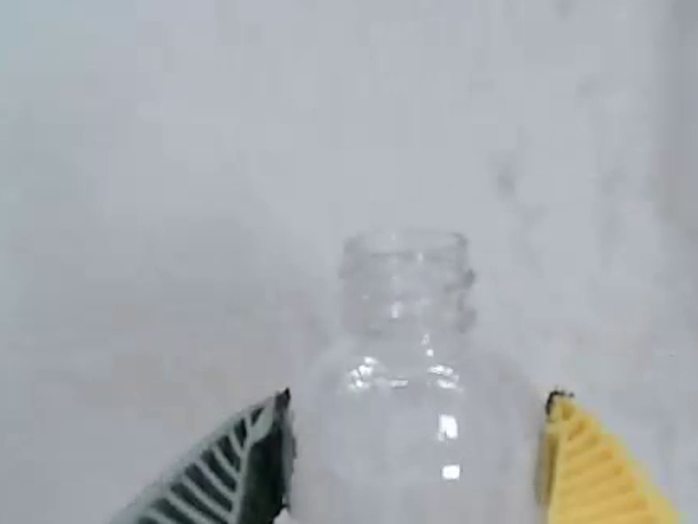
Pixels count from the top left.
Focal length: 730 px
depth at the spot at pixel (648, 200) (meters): 0.221
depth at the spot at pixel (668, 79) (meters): 0.226
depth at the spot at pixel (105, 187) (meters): 0.263
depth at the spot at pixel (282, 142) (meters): 0.253
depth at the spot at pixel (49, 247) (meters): 0.258
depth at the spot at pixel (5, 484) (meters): 0.243
